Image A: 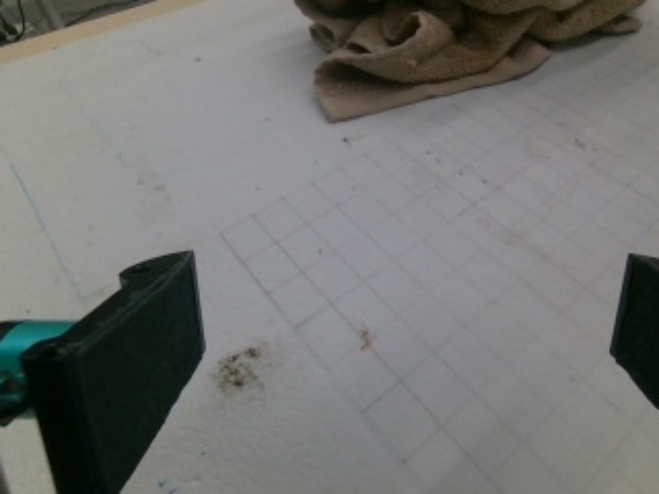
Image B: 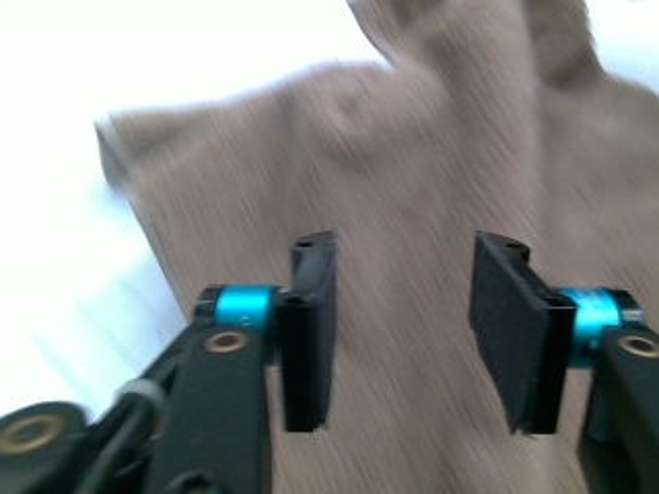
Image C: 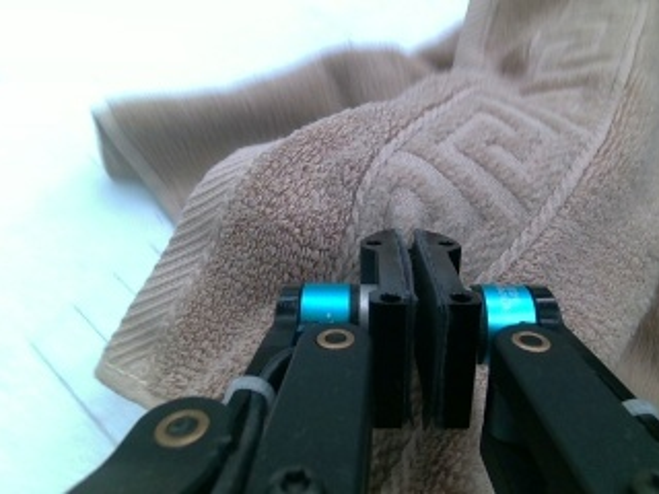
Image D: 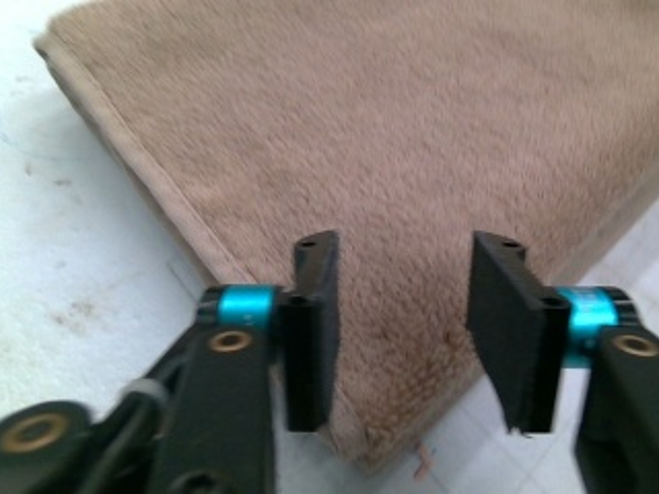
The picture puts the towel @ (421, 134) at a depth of 15.4 cm.
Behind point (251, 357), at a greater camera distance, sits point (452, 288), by 3.8 cm.
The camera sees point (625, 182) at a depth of 14.8 cm.
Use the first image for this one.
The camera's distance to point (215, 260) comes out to 22.7 cm.
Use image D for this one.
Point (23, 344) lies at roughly 13.3 cm from the camera.
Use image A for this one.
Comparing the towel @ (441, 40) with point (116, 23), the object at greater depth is point (116, 23).
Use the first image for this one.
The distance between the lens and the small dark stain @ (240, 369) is 19.0 cm.
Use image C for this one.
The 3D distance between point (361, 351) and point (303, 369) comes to 1.0 cm.
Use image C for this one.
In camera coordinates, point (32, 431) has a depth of 16.6 cm.
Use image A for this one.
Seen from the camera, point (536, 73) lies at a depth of 32.0 cm.
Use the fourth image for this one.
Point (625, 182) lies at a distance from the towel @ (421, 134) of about 7.3 cm.
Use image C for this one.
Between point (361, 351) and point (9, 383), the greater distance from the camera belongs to point (9, 383).
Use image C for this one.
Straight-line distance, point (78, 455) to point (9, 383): 4.1 cm.
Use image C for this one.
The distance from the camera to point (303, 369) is 6.5 cm.
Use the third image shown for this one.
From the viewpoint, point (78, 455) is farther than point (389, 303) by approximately 8.2 cm.
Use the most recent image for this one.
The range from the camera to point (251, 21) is 18.1 cm.
